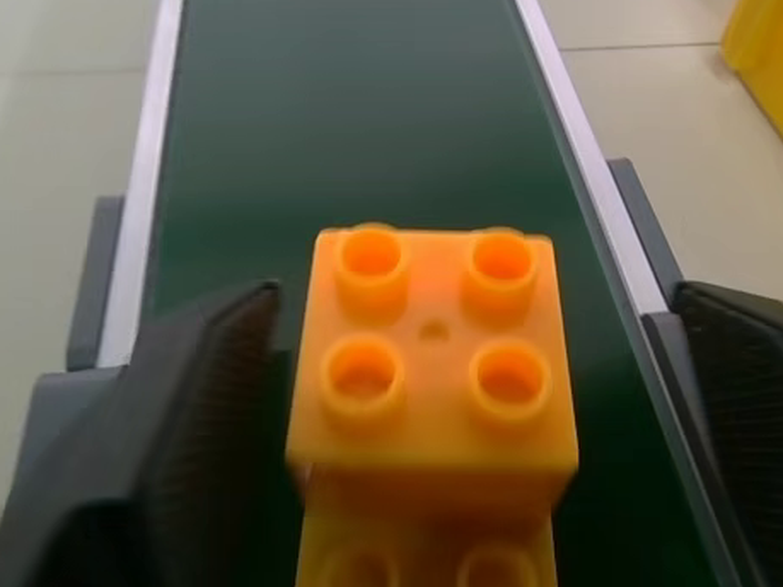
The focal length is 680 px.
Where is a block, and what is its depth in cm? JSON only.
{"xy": [435, 405], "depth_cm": 7.5}
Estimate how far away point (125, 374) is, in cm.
7.3
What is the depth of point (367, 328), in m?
0.079
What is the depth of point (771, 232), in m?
0.217
